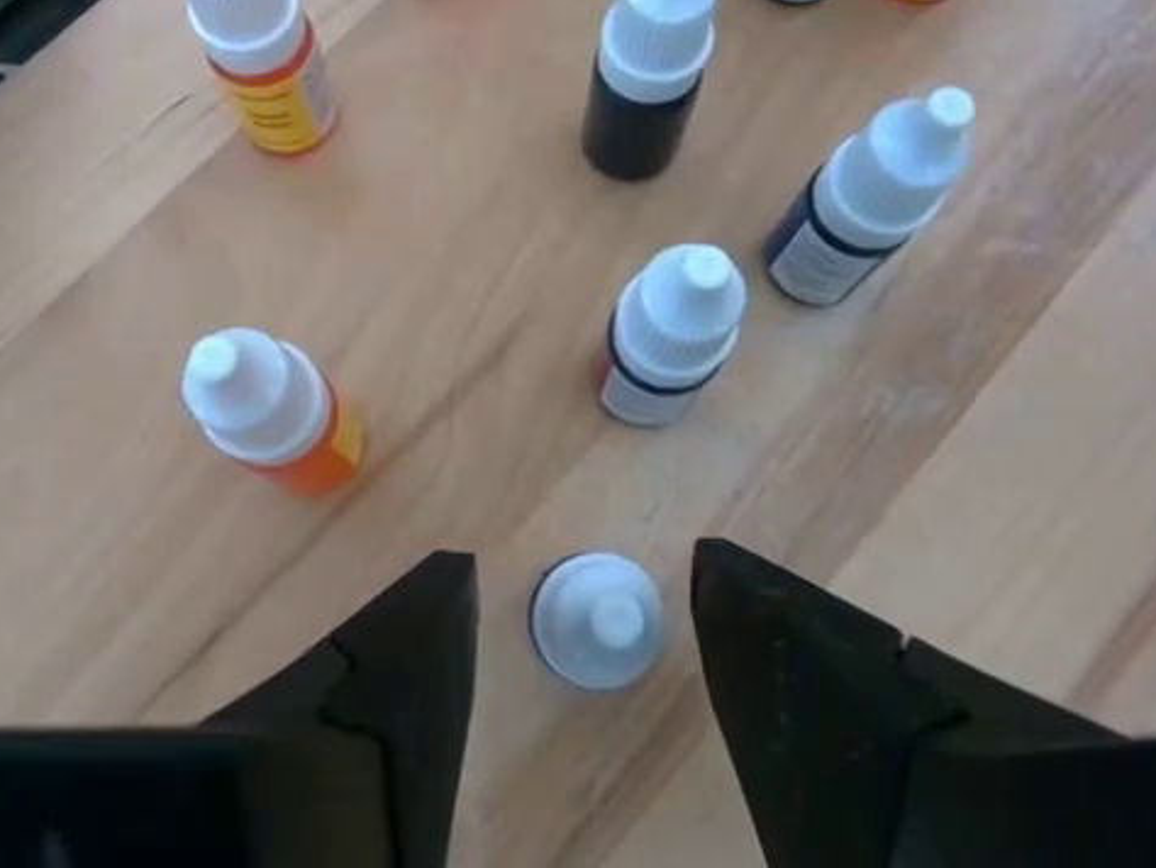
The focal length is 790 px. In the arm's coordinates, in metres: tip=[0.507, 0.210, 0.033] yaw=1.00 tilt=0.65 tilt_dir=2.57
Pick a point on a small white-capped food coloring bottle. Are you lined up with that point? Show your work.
Small white-capped food coloring bottle: at (593, 618)
Going straight down, the gripper lands at: (588, 566)
Error right in the image ≈ 0.000 m
Error up in the image ≈ -0.009 m
Image right, in the arm's axes = (cos(yaw), sin(yaw)) = (cos(1.00), sin(1.00)) = (0.540, 0.841)
Image up, in the arm's axes = (-sin(yaw), cos(yaw)) = (-0.841, 0.540)
Move = error right · image right + error up · image up = 0.000 · (0.540, 0.841) + (-0.009) · (-0.841, 0.540) = (0.008, -0.005) m
Target = tip + move = (0.507, 0.210) + (0.008, -0.005) = (0.515, 0.205) m
Distance to move = √(0.008² + (-0.005)²) = 0.009 m
Lined up (within 0.02 m)? 0.009 < 0.02, so yes
